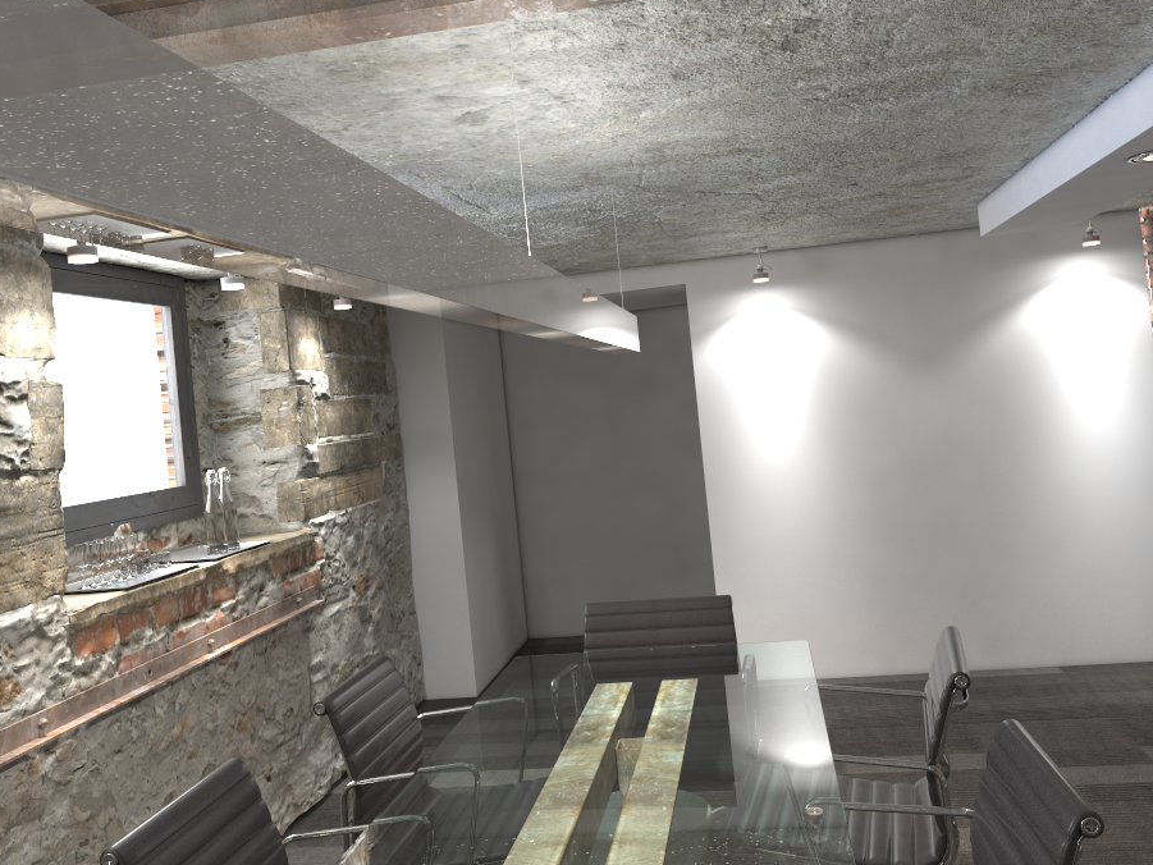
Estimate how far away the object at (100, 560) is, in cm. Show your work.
Opposite edges: (70, 570), (138, 570)
True size ~ 20.8 cm
Apparent size = 138 - 70 = 68 px
Focal length ~ 1130 px
Depth = focal length * true size / apparent size = 1130 * 20.8 / 68 = 345.6 cm
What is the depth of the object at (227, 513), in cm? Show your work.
Opposite edges: (225, 467), (231, 549)
True size ~ 30.1 cm
Apparent size = sqrt((231 - 225)**2 + (549 - 467)**2) = 82 px
Depth = focal length * true size / apparent size = 1130 * 30.1 / 82 = 414.8 cm
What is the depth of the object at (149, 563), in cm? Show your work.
Opposite edges: (115, 565), (170, 564)
True size ~ 17.6 cm
Apparent size = sqrt((170 - 115)**2 + (565 - 564)**2) = 55 px
Depth = focal length * true size / apparent size = 1130 * 17.6 / 55 = 361.6 cm
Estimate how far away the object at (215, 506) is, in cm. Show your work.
Opposite edges: (212, 468), (218, 553)
True size ~ 30.4 cm
Apparent size = sqrt((218 - 212)**2 + (553 - 468)**2) = 85 px
Depth = focal length * true size / apparent size = 1130 * 30.4 / 85 = 404.1 cm
